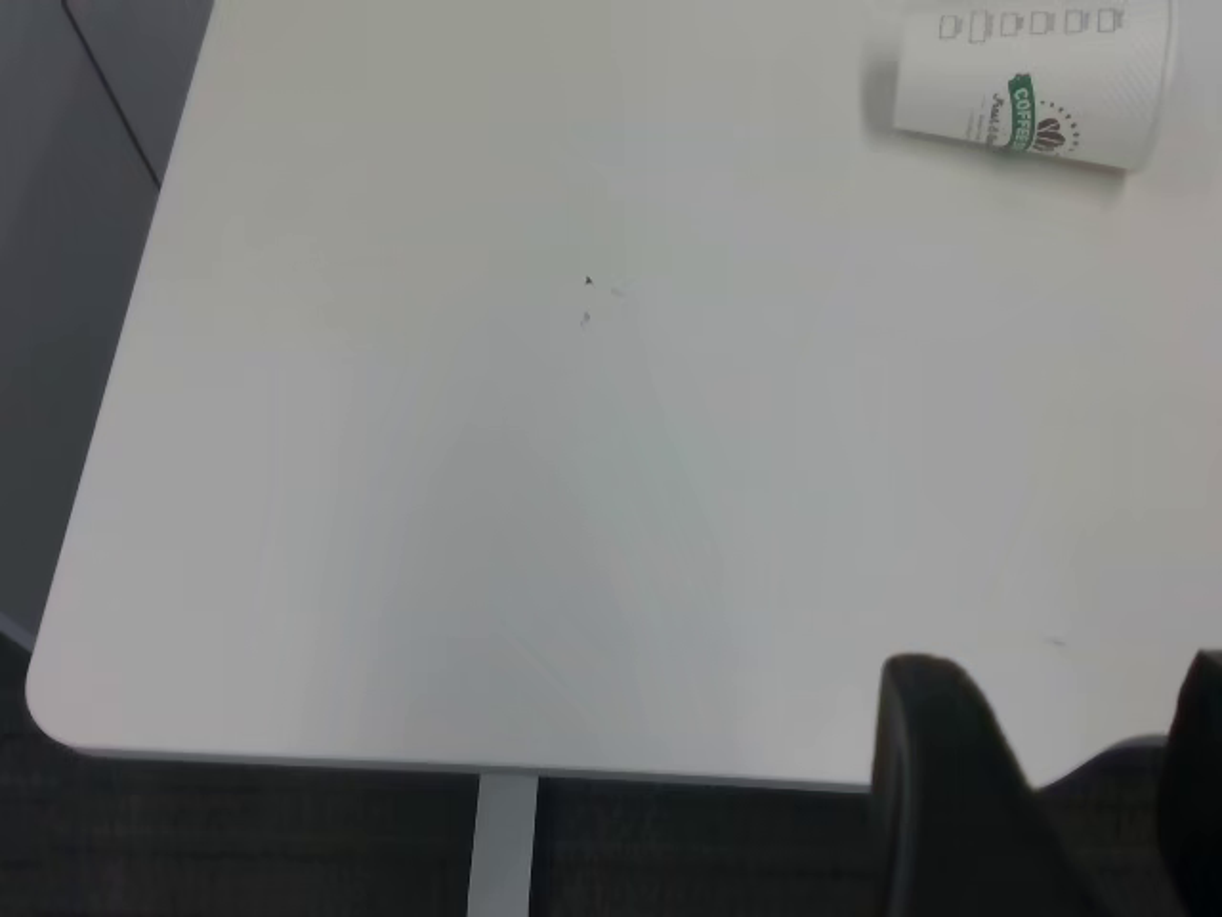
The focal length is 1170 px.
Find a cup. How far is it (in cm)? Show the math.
Pixel: (1045, 77)
Edges: (901, 62), (1165, 86)
Size in the image = sqrt((1165 - 901)**2 + (86 - 62)**2) = 265 px
True size ~ 11.8 cm
Distance = focal length * true size / size in the image = 1170 * 11.8 / 265 = 52.1 cm
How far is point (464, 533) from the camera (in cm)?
50.9
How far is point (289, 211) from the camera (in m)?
0.59
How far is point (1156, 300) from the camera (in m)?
0.56
